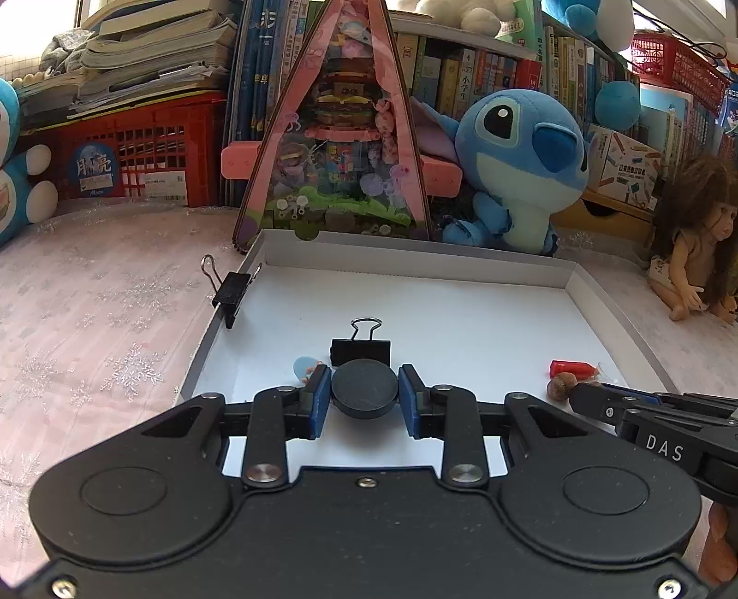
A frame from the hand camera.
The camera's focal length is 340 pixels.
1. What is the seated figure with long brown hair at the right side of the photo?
It is a doll.
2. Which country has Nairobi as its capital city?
Nairobi is the capital of Kenya.
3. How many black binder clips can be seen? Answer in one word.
Two
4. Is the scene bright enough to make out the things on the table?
Yes, the scene is well lit and the things on the table are easy to make out.
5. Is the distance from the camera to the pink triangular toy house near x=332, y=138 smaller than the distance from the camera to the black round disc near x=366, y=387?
No.
